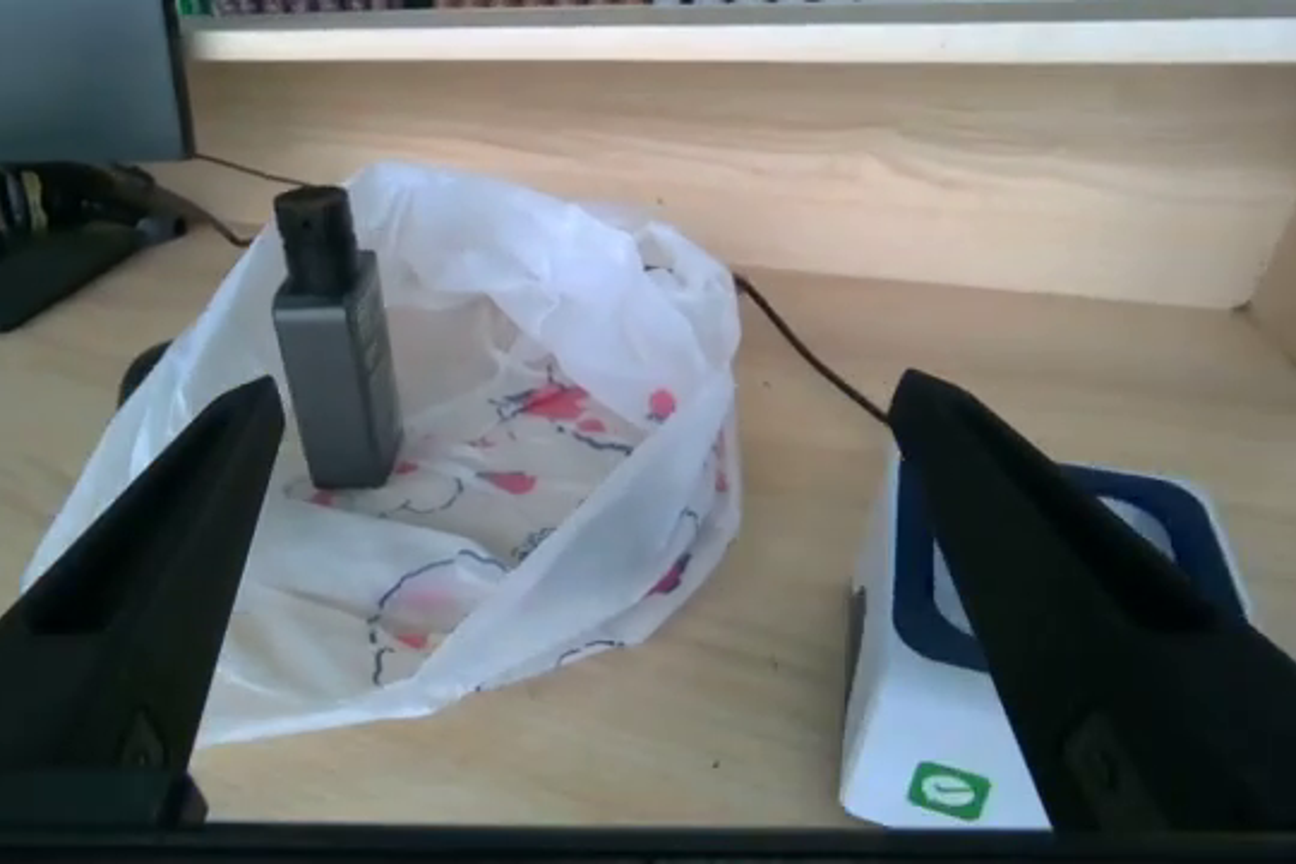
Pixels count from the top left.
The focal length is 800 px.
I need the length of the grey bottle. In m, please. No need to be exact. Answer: 0.14 m
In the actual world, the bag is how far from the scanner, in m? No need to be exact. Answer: 0.14 m
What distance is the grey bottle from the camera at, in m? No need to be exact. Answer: 0.34 m
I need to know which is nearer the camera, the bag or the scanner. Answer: The scanner
